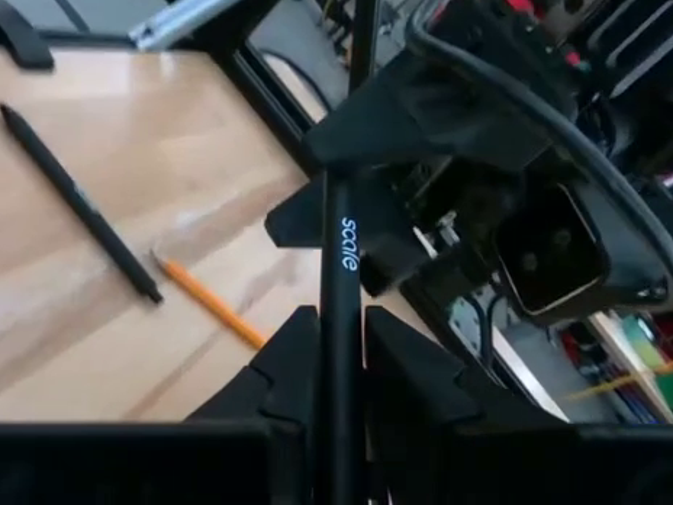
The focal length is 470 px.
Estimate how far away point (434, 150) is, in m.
0.145
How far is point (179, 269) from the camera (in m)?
0.296
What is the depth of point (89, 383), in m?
0.216
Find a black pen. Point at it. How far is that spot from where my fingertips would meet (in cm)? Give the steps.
Where the fingertips would meet: pixel (337, 325), depth ≈ 10.9 cm
Black pen: pixel (110, 243), depth ≈ 26.5 cm
Forward = object depth − fingertip depth = 26.5 − 10.9 = 15.6 cm
Right of the fingertips ≈ -11.3 cm
Down from the fingertips ≈ -2.0 cm
Straight-line distance = √(forward² + right² + down²) = √(15.6² + (-11.3)² + (-2.0)²) = 19.4 cm
